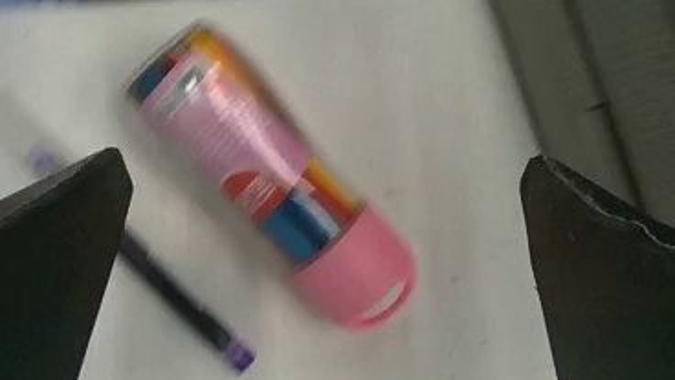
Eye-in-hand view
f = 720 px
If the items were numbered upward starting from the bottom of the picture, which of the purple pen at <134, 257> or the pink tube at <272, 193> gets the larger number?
The pink tube
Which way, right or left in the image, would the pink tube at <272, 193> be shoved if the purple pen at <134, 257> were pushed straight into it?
Right
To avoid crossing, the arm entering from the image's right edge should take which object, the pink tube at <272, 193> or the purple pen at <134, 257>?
The pink tube
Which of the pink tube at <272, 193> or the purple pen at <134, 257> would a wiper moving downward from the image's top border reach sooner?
The pink tube
